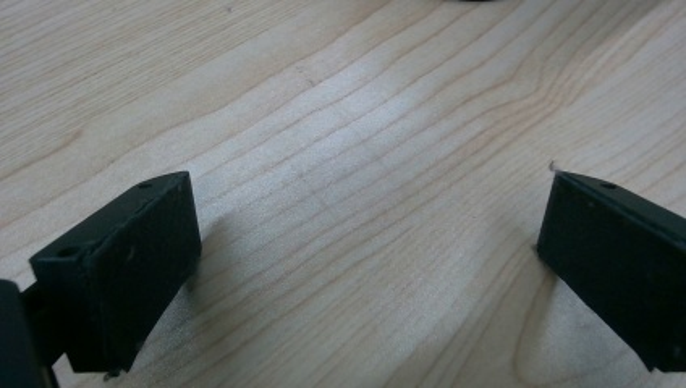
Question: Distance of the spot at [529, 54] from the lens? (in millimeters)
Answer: about 122 millimeters

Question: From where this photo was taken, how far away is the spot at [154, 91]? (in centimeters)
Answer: about 11.6 centimeters

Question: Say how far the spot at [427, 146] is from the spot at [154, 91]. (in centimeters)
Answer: about 9.1 centimeters

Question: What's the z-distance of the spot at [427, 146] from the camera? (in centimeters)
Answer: about 10.8 centimeters

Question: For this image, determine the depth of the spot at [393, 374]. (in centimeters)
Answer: about 8.5 centimeters

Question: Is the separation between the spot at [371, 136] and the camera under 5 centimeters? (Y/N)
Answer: N

